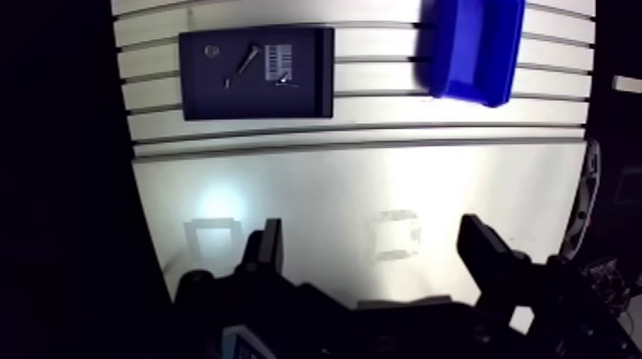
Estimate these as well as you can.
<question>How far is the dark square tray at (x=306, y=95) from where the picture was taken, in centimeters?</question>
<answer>50.4 cm</answer>
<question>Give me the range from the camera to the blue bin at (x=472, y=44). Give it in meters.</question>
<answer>0.477 m</answer>
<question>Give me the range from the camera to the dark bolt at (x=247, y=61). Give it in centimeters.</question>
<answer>47.4 cm</answer>
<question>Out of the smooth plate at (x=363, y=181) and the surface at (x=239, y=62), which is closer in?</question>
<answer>The surface at (x=239, y=62)</answer>
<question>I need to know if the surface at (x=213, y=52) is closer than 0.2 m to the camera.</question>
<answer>Nope</answer>
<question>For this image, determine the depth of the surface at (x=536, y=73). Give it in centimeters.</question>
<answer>49.4 cm</answer>
